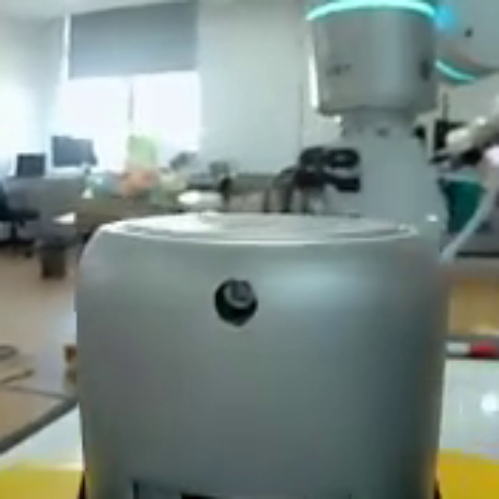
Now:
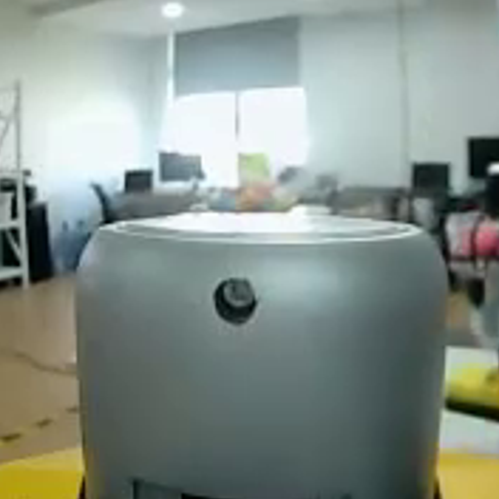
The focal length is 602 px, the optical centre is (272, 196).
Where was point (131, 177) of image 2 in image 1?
[23, 161]
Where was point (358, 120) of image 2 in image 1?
[253, 107]
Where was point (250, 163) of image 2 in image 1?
[139, 147]
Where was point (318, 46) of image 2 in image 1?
[215, 31]
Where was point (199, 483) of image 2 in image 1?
on the gripper
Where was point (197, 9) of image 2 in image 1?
out of view
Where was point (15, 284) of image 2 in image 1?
out of view
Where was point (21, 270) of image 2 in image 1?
out of view
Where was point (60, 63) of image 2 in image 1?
out of view
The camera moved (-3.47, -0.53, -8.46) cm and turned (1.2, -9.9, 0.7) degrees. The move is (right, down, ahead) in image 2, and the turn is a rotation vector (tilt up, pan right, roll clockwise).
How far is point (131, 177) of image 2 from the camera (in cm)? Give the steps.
Match in image 1: (23, 161)
Lens distortion: too large to triangulate
Depth by eye: about 595.7 cm
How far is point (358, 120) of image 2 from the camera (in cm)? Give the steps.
Match in image 1: (253, 107)
Lens distortion: small
With the camera's turn undone = (253, 107) rotated by (-1.2, 9.9, -0.7) degrees = (356, 119)
Shift in x = 356 - 358 = -2 px, too small to triangulate
Depth by eye: about 535.7 cm
